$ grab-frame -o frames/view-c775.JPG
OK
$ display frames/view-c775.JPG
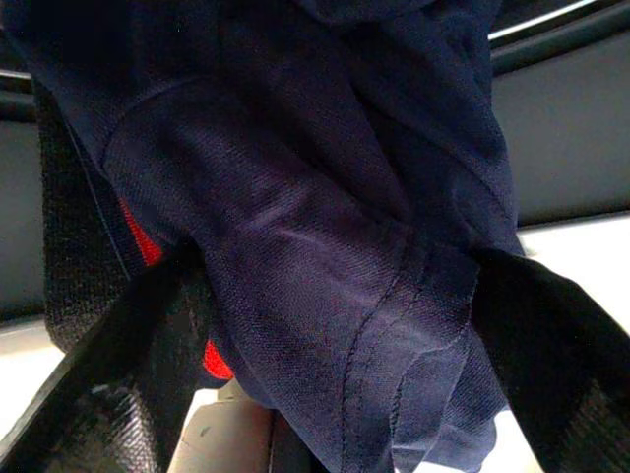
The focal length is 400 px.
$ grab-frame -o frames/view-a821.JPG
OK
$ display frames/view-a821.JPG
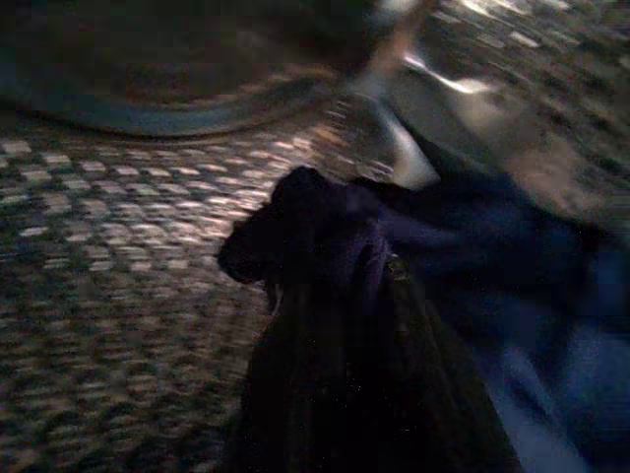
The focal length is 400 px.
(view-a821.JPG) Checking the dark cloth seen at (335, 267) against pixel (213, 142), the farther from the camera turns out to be pixel (213, 142).
